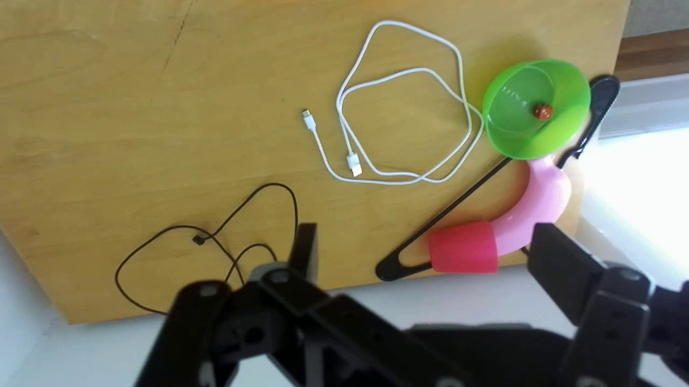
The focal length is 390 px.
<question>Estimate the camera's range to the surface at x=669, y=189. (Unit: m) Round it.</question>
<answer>approximately 0.73 meters</answer>
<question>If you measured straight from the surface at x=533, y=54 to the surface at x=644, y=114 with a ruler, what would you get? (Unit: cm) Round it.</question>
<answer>approximately 83 centimeters</answer>
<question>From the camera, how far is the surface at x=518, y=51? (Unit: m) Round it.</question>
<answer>approximately 0.46 meters</answer>
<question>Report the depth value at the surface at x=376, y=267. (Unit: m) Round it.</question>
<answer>approximately 0.62 meters</answer>
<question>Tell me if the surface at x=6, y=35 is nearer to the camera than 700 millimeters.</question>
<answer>yes</answer>
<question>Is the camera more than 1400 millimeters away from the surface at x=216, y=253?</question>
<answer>no</answer>
